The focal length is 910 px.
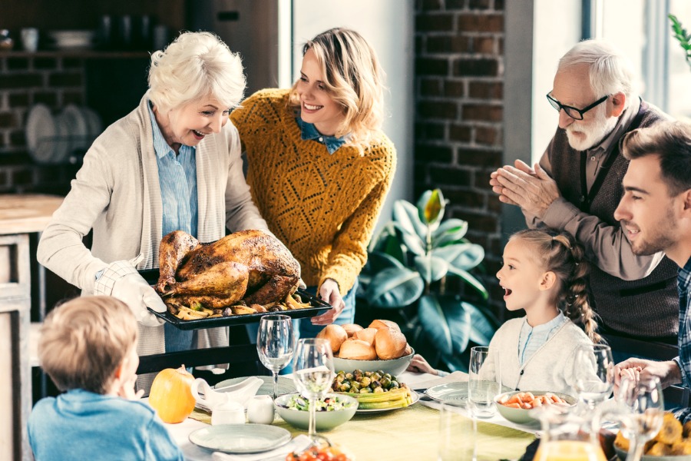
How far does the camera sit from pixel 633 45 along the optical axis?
3756 millimetres

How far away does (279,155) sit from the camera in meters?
2.74

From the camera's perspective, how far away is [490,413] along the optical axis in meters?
1.88

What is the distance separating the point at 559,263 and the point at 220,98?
96 cm

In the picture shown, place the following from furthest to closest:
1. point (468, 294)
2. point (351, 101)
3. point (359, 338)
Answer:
point (468, 294) → point (351, 101) → point (359, 338)

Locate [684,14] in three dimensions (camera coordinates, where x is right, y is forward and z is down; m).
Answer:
(1.35, 3.62, -0.86)

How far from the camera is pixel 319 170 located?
2736 millimetres

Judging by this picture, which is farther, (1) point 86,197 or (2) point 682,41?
(2) point 682,41

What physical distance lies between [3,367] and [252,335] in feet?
3.15

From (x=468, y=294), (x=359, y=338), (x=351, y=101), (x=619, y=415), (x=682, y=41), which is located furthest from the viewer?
(x=468, y=294)

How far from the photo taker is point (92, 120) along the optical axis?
4688 mm

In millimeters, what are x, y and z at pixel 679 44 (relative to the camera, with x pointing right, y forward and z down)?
(1249, 3400, -695)

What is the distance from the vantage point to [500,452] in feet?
5.71

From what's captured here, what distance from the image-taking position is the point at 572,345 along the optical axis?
7.14ft

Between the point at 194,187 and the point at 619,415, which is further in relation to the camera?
the point at 194,187

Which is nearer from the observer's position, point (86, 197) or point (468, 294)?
point (86, 197)

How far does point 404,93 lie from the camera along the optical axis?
164 inches

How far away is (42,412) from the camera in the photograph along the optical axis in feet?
5.27

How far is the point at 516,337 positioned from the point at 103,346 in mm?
1115

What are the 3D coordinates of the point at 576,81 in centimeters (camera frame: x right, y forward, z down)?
(59, 235, -38)

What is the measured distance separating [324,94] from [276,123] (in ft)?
0.73

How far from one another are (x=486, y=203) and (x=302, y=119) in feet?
4.76

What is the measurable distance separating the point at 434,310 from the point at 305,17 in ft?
4.34
